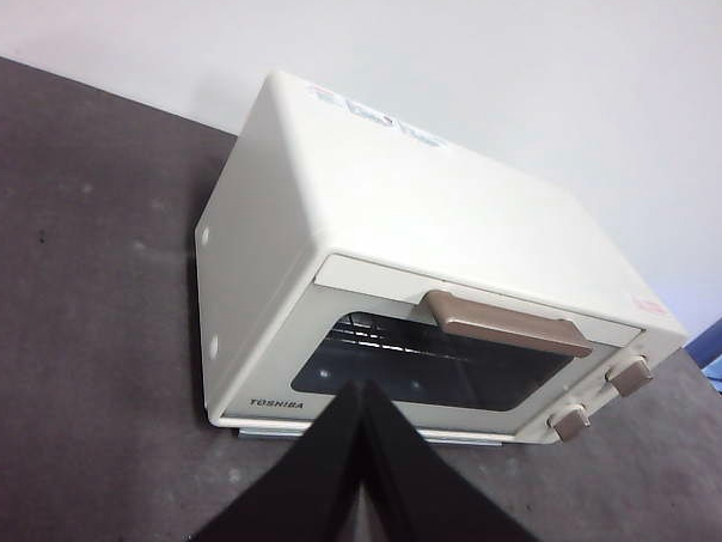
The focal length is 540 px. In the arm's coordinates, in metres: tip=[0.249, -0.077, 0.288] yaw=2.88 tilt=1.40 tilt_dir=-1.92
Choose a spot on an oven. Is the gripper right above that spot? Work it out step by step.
Oven: at (390, 205)
Going straight down, the gripper lands: below the image
Gap right in the image ≈ 0.043 m
Gap up in the image ≈ 0.228 m
Image right, in the arm's axes = (cos(yaw), sin(yaw)) = (cos(2.88), sin(2.88)) = (-0.966, 0.259)
Image up, in the arm's axes = (-sin(yaw), cos(yaw)) = (-0.259, -0.966)
Move = gap right * image right + gap up * image up = 0.043 * (-0.966, 0.259) + 0.228 * (-0.259, -0.966) = (-0.101, -0.209) m
Goal = tip + move = (0.249, -0.077) + (-0.101, -0.209) = (0.148, -0.286) m
Distance to move = sqrt((-0.101)^2 + (-0.209)^2) = 0.232 m
Lined up (within 0.02 m)? 0.232 >= 0.02, so no
